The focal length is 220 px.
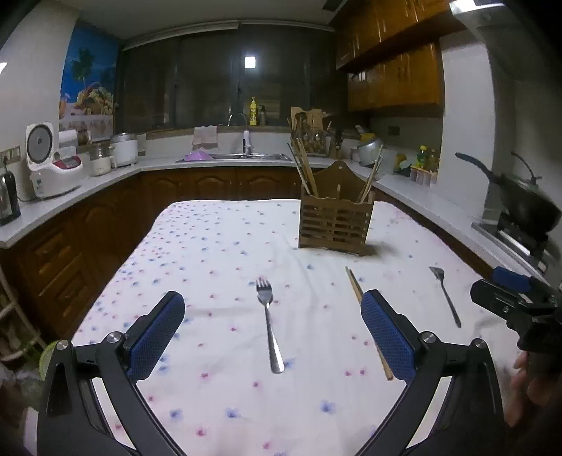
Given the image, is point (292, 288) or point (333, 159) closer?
point (292, 288)

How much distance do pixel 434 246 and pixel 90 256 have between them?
1408 millimetres

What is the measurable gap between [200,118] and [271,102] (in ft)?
2.289

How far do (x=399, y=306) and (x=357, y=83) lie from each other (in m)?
1.909

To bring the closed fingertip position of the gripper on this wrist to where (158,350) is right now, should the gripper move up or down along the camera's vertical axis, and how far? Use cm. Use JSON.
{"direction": "down", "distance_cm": 1.8}

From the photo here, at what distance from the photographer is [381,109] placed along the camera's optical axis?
1.310m

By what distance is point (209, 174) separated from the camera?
1.357m

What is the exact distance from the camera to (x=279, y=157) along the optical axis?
160.1cm

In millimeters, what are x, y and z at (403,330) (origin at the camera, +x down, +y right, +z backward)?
(40, 54, -69)

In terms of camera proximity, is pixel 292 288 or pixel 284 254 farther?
pixel 284 254

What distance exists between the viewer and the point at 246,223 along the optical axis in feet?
1.844

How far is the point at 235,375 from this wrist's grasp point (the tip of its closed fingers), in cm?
14.4

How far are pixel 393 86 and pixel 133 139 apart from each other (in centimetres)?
197.1

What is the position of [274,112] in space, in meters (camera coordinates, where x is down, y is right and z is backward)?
(-1.110, 0.033, -1.827)

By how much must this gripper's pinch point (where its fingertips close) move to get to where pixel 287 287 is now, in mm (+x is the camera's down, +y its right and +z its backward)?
(57, 27, -209)

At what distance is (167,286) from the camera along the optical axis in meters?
0.322

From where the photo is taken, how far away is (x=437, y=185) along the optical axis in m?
0.842

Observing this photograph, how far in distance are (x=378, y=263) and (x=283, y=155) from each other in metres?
1.477

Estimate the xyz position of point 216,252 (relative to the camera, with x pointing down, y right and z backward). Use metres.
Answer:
(0.044, -0.110, -0.430)

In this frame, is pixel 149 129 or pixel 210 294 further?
pixel 149 129

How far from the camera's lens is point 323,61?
1.626 metres

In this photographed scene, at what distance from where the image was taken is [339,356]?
0.721ft

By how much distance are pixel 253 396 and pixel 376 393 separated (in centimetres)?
13.4

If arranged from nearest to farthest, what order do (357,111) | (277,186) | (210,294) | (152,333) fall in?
(152,333) < (210,294) < (277,186) < (357,111)

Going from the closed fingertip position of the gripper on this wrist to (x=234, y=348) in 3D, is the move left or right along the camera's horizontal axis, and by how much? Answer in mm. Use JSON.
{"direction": "left", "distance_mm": 43}

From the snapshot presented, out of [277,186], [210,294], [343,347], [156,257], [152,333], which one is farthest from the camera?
[277,186]

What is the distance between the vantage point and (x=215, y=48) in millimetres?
1529
